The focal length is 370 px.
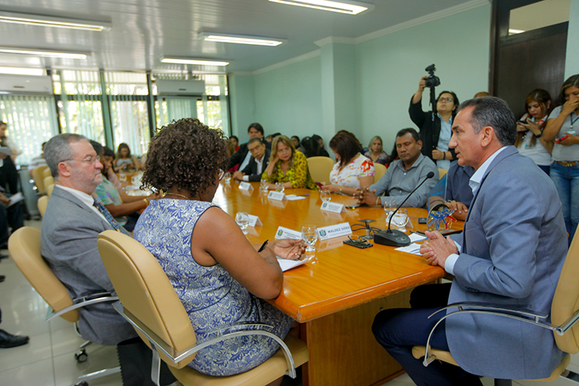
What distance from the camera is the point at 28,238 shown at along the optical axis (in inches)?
67.8

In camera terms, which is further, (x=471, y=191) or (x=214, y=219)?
(x=471, y=191)

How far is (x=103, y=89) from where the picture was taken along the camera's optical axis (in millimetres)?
9492

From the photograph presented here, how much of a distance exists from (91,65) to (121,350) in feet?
28.3

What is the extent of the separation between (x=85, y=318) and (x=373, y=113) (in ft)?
20.5

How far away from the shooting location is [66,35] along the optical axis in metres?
6.00

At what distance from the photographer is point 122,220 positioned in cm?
318

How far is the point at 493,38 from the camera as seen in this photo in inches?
197

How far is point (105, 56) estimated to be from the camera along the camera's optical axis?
7750mm

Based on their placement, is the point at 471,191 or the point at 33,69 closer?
the point at 471,191

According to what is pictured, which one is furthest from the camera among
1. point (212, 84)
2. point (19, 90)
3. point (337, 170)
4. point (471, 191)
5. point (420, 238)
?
point (212, 84)

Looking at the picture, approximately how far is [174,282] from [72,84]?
9.85 m

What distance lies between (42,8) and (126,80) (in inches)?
204

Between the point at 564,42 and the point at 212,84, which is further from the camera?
the point at 212,84

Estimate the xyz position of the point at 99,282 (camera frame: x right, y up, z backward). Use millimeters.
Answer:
(-851, -401, -1666)

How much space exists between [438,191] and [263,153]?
276 centimetres

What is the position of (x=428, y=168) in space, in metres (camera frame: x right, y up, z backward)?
(1.04, 0.18, -2.76)

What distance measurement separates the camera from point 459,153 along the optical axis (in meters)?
1.47

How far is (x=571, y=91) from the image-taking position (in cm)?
334

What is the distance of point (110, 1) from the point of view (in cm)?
463

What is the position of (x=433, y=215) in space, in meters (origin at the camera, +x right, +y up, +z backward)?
(0.74, -0.12, -1.90)

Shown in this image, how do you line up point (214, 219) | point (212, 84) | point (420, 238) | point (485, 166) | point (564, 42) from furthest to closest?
point (212, 84) → point (564, 42) → point (420, 238) → point (485, 166) → point (214, 219)

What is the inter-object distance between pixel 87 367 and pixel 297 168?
2575 mm
